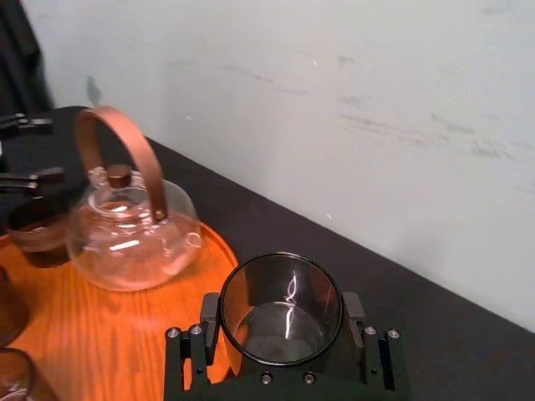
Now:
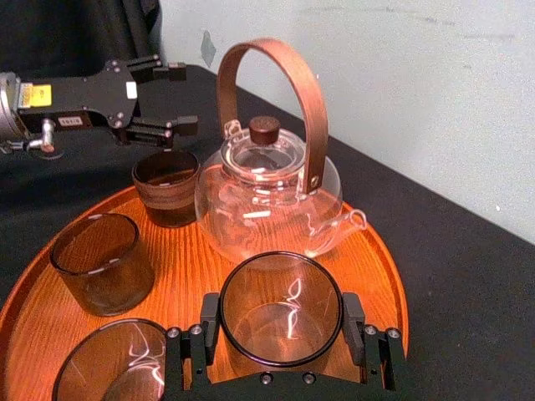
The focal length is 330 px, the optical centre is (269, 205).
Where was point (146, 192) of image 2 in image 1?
[21, 238]
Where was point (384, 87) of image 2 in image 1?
[238, 126]
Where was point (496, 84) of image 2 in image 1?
[307, 125]
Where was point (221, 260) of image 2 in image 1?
[98, 289]
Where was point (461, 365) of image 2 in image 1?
hidden
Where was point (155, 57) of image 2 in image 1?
[20, 115]
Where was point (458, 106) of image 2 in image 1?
[288, 141]
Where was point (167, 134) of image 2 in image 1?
[33, 186]
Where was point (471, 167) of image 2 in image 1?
[306, 186]
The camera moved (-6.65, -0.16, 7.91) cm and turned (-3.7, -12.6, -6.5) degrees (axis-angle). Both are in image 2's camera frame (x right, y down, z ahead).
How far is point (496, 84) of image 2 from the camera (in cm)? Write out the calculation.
In image 1: (307, 125)
Lens distortion: small
Without the rotation = (307, 125) rotated by (3.7, 12.6, 6.5) degrees = (396, 106)
Disparity in x = 396 - 496 = -100 px
Pixels from centre = 396 - 269 = 127 px
Depth = (focal length × move right - pixels from centre × move ahead) / disparity = (330 × (-6.65) - 127 × 7.91) / (-100) = (-2194.5 - 1004.57) / (-100) = -3199.07 / (-100) = 32.0 cm
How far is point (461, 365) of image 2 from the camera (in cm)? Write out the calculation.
In image 1: hidden, so can't triangulate
Estimated depth ≈ 24.0 cm
